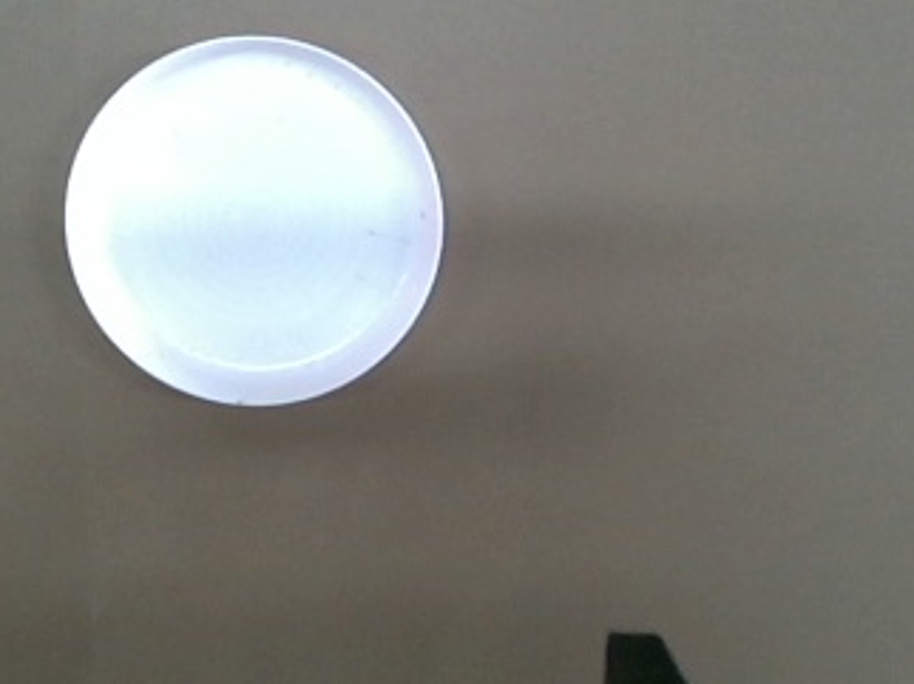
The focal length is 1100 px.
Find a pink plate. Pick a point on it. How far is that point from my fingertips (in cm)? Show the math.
Where the fingertips would meet: pixel (292, 658), depth ≈ 16.4 cm
Pink plate: pixel (254, 217), depth ≈ 55.8 cm
Ahead = object depth - fingertip depth = 55.8 - 16.4 = 39.4 cm
Right of the fingertips ≈ -4.5 cm
Down from the fingertips ≈ -8.0 cm
Straight-line distance = sqrt(ahead^2 + right^2 + down^2) = sqrt(39.4^2 + (-4.5)^2 + (-8.0)^2) = 40.5 cm
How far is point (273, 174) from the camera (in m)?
0.554
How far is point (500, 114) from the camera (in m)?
0.554
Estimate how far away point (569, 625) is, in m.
0.614
